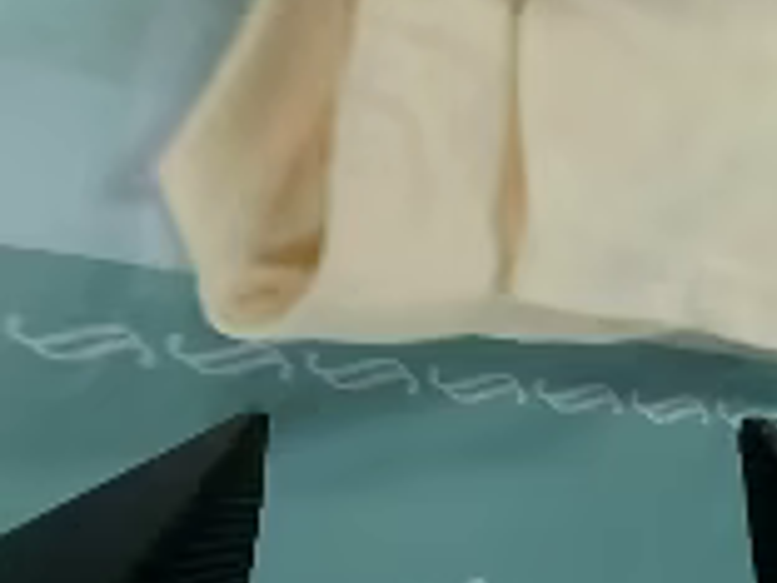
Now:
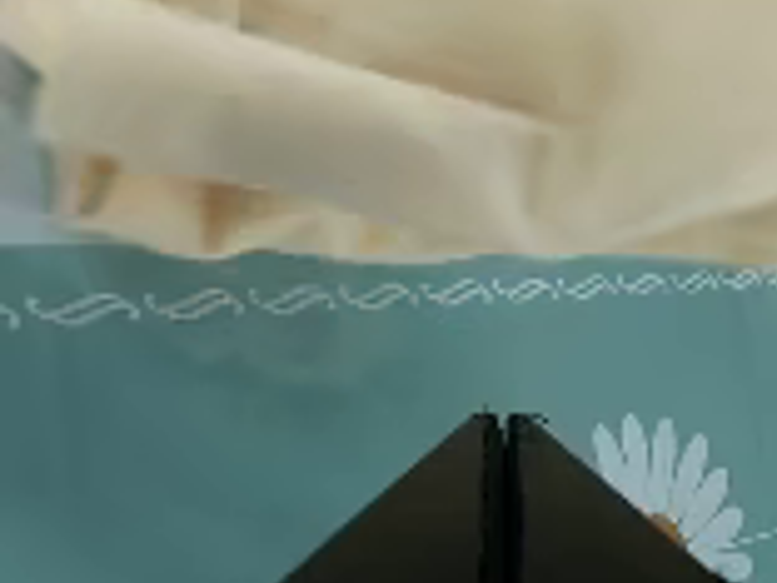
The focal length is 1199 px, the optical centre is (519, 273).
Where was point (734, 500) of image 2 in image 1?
out of view
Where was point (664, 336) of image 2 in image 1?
out of view
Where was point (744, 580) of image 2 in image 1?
out of view
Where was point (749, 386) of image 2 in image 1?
out of view
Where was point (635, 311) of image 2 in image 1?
out of view
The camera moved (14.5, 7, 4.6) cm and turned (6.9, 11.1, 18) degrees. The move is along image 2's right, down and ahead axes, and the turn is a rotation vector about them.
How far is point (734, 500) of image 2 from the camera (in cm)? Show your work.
Same point in image 1: out of view, so can't triangulate
Depth ≈ 51.7 cm
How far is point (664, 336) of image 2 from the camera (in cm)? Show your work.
Same point in image 1: out of view, so can't triangulate
Depth ≈ 50.9 cm
